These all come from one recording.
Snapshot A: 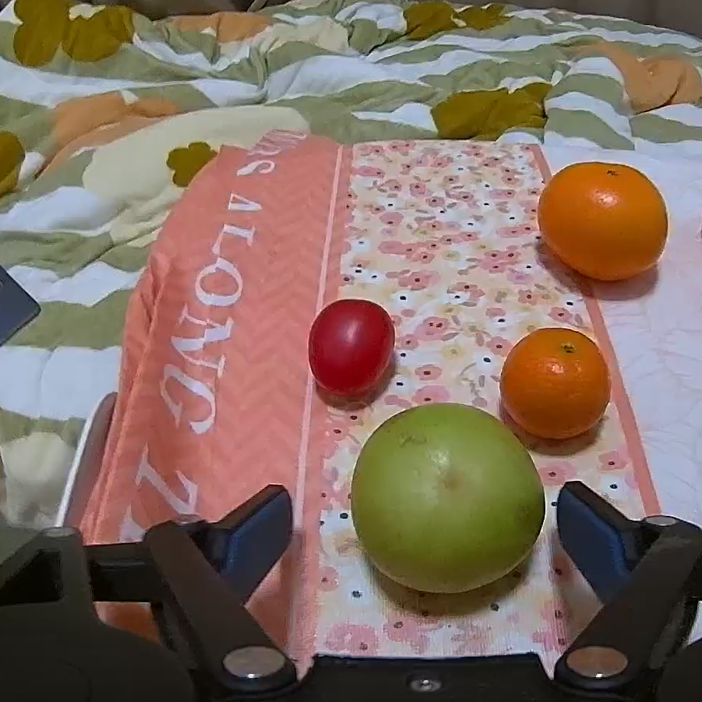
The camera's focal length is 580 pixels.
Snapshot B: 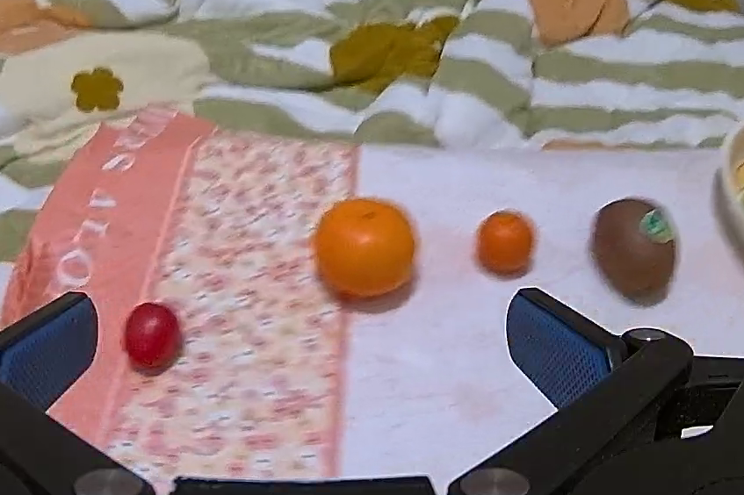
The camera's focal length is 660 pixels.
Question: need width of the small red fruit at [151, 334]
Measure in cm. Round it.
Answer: Approximately 3 centimetres.

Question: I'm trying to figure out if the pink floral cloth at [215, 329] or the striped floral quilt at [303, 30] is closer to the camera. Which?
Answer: The pink floral cloth.

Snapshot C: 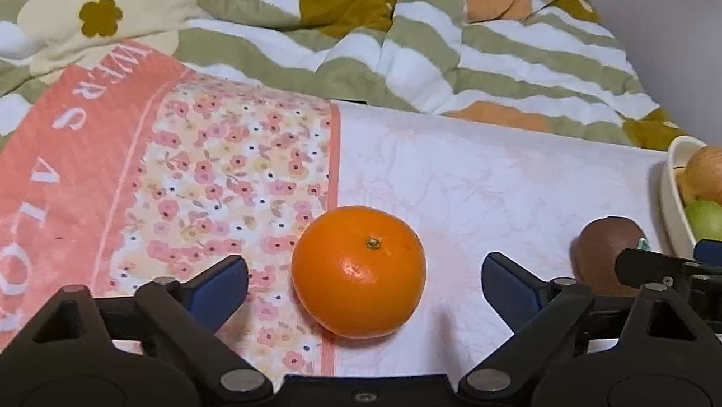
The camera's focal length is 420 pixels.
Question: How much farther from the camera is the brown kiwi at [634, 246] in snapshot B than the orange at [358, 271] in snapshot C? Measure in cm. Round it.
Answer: 18 centimetres.

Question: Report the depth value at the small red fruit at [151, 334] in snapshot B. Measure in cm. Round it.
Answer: Approximately 31 centimetres.

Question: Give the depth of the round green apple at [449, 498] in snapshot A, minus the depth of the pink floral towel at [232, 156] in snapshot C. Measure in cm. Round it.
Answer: -9 centimetres.

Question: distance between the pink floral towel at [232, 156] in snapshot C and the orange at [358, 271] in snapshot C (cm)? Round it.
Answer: Approximately 10 centimetres.

